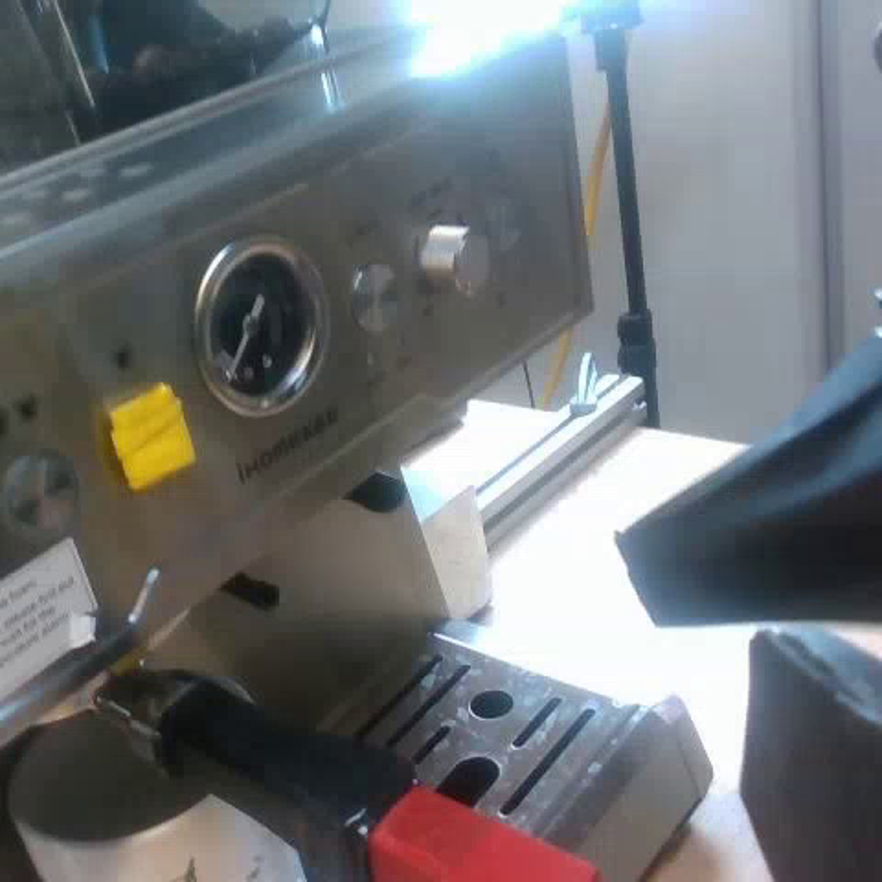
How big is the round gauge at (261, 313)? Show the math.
Physical size ~ 4.4 cm
Edge pixels: (261, 237), (261, 414)
Apparent size = 414 - 237 = 177 px
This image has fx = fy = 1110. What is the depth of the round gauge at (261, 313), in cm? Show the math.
Distance from the camera = focal length * physical size / apparent size = 1110 * 4.4 / 177 = 27.6 cm
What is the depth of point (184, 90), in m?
0.33
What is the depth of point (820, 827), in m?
0.10
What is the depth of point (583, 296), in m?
0.39
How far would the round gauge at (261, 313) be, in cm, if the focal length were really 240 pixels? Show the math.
Distance from the camera = focal length * physical size / apparent size = 240 * 4.4 / 177 = 6.0 cm
